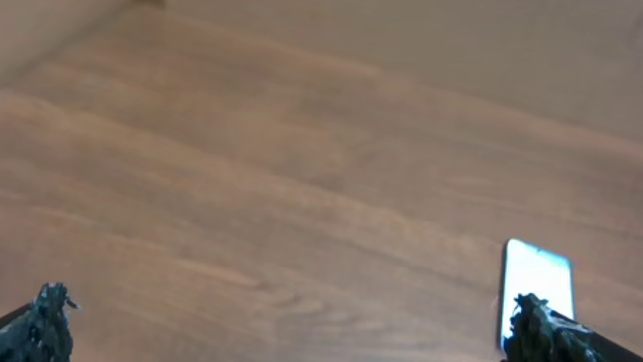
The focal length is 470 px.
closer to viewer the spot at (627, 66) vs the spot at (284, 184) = spot at (284, 184)
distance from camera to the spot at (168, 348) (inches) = 16.4
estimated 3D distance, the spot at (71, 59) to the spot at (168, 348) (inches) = 20.9
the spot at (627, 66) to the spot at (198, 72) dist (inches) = 27.9
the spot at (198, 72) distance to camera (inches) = 29.8
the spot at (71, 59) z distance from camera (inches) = 28.3
